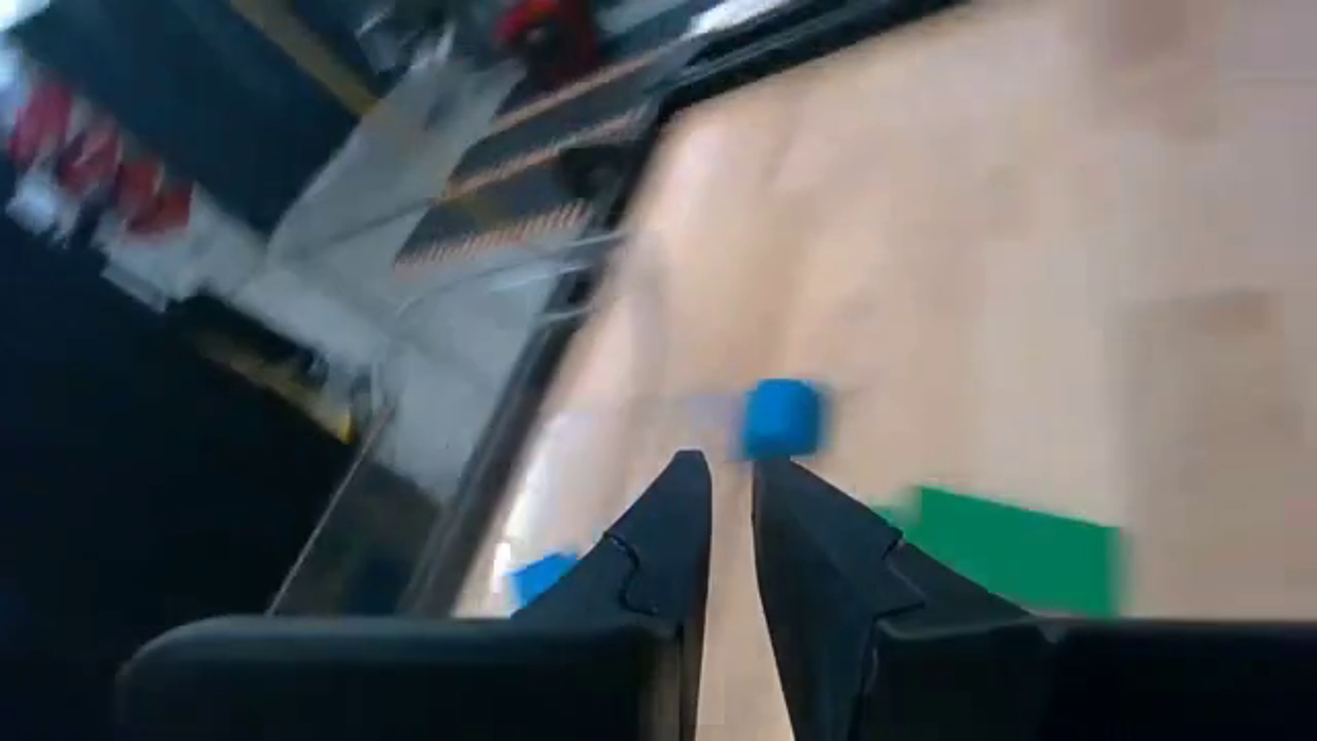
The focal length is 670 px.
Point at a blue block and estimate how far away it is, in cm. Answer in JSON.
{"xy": [785, 408], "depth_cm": 28.8}
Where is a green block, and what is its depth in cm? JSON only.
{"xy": [1040, 556], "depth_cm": 21.1}
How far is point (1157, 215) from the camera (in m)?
0.268
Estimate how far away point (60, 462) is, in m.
1.007
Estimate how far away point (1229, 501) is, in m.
0.198
